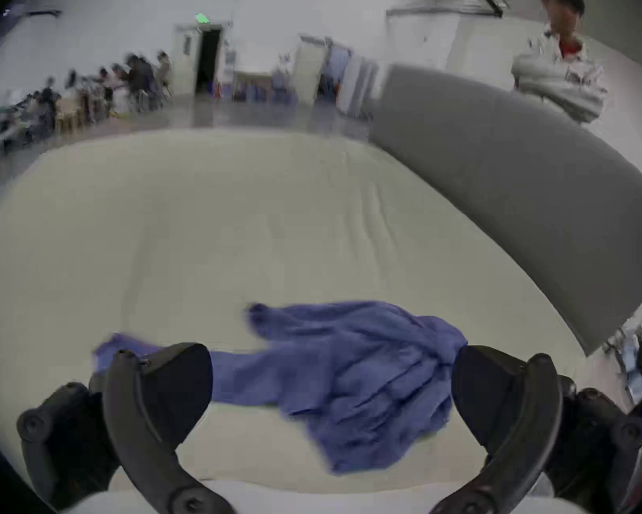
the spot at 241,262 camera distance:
15.1 in
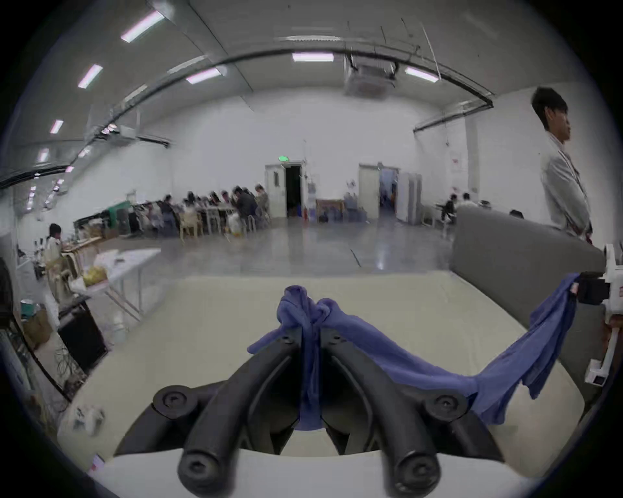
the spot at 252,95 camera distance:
209.3 in
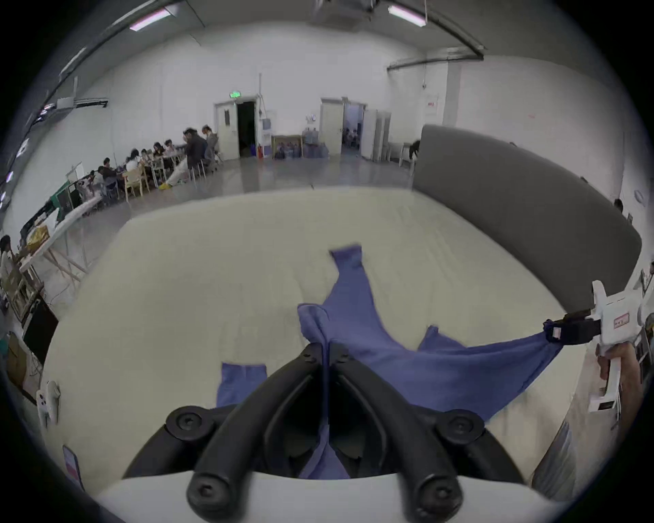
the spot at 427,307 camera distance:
16.9 in
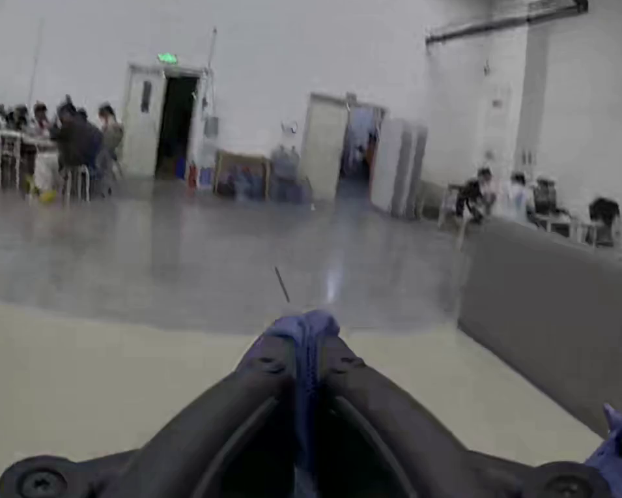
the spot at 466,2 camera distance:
275.8 in
